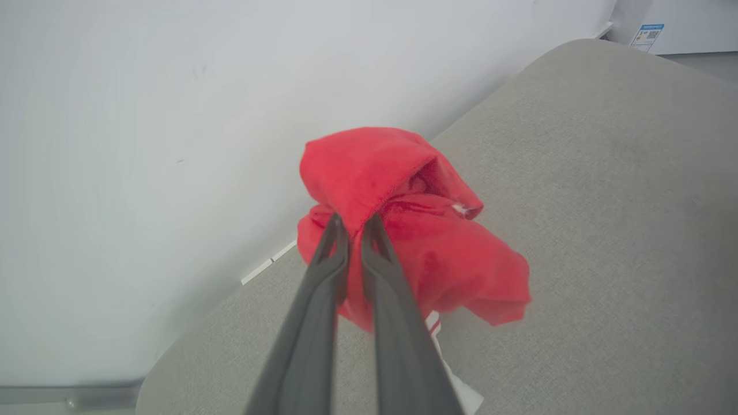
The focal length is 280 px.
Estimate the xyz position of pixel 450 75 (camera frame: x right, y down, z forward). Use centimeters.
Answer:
(17.7, -25.8, 58.1)

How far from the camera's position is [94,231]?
1.275ft

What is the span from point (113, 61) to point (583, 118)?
714mm

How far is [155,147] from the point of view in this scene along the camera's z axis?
398 mm

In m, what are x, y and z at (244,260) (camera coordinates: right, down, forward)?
(-0.258, 0.131, 0.596)

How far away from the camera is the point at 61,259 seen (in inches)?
14.84

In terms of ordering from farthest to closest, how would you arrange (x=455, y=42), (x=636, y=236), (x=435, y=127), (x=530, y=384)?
1. (x=435, y=127)
2. (x=455, y=42)
3. (x=636, y=236)
4. (x=530, y=384)

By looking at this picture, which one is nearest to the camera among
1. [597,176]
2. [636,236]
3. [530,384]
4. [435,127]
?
[530,384]

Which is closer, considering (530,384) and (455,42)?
(530,384)

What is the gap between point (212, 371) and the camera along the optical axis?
37.8 cm

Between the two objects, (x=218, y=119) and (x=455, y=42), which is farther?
(x=455, y=42)

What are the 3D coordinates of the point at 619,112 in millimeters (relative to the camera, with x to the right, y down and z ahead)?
(464, -158, 492)

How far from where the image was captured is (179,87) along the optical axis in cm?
36.2

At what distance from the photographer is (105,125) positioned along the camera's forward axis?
0.35 metres

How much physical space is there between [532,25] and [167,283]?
0.90 meters

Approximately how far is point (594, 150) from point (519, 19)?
0.32 metres

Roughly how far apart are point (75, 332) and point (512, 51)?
986 millimetres

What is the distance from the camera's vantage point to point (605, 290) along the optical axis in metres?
0.33

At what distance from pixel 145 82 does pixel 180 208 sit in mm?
213

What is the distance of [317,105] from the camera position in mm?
482

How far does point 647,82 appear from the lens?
0.52 metres

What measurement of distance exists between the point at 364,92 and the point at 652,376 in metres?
0.55

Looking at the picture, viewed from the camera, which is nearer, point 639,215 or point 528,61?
point 639,215
